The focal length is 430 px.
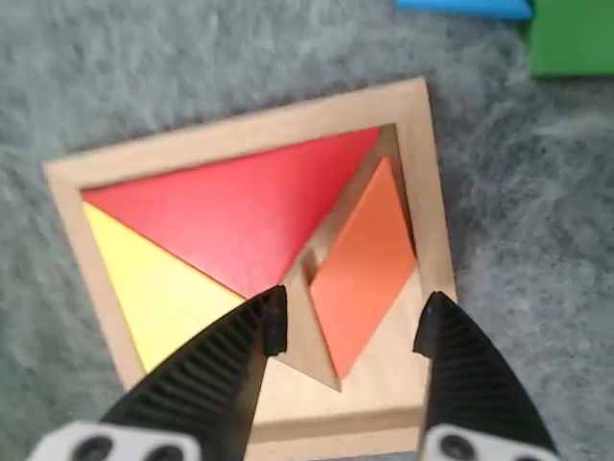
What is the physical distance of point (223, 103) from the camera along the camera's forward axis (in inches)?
5.24

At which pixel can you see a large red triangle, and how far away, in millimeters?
[248, 226], 136 millimeters

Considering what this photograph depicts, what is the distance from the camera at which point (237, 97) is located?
13.2 cm

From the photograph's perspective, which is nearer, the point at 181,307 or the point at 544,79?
the point at 544,79

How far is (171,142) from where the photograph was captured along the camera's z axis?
13.2 centimetres

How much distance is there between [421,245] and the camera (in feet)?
0.43

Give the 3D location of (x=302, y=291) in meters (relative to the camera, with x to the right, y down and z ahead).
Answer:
(-0.004, 0.020, 0.140)

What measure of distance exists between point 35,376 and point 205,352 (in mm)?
117

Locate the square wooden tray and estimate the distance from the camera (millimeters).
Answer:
(239, 130), 129 millimeters

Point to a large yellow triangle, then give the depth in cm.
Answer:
(153,289), 14.6 cm

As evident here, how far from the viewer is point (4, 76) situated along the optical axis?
137mm

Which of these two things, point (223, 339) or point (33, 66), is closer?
point (223, 339)

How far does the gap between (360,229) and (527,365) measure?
0.252 feet

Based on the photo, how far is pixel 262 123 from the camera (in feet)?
0.42

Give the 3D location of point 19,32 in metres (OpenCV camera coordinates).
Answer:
(-0.091, -0.061, 0.132)

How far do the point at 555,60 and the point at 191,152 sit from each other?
105 millimetres

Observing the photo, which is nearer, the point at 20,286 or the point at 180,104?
the point at 180,104

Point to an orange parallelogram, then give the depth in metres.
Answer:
(365, 269), 0.136 metres

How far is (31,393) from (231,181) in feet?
0.41

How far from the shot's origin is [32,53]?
13.4 cm

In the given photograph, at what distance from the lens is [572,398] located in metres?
0.15
